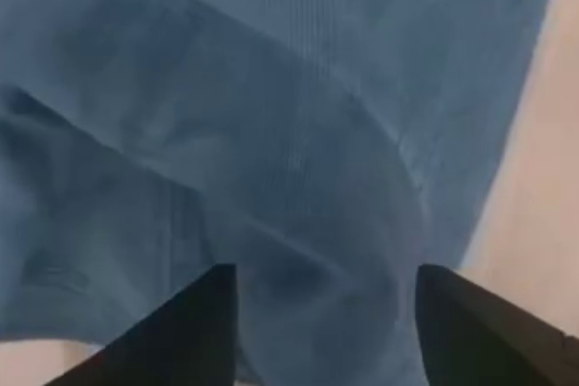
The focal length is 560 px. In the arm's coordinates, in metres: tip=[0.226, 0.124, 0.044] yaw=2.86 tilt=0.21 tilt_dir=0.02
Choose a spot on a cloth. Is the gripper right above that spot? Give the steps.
Cloth: pixel (319, 267)
Where the gripper would land: (352, 206)
Offset right in the image: about -0.008 m
Offset up in the image: about -0.017 m
Image right, in the arm's axes = (cos(yaw), sin(yaw)) = (cos(2.86), sin(2.86)) = (-0.961, 0.278)
Image up, in the arm's axes = (-sin(yaw), cos(yaw)) = (-0.278, -0.961)
Move = offset right * image right + offset up * image up = -0.008 * (-0.961, 0.278) + (-0.017) * (-0.278, -0.961) = (0.012, 0.014) m
New position = tip + move = (0.226, 0.124) + (0.012, 0.014) = (0.238, 0.138) m
Distance to move = sqrt(0.012^2 + 0.014^2) = 0.018 m
Lined up (within 0.02 m)? 0.018 < 0.02, so yes
